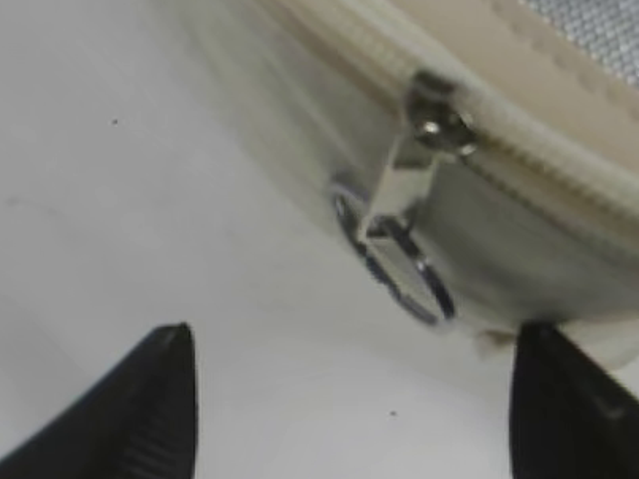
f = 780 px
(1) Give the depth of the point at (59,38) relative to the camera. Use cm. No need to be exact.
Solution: Estimated at 27 cm.
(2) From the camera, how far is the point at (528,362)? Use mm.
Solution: About 109 mm from the camera.
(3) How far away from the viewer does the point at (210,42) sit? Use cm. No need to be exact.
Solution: 26 cm.
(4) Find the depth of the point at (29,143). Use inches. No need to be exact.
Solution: It's roughly 10 in from the lens.
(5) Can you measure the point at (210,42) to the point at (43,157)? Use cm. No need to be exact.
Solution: 7 cm
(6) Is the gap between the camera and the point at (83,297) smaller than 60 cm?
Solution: yep
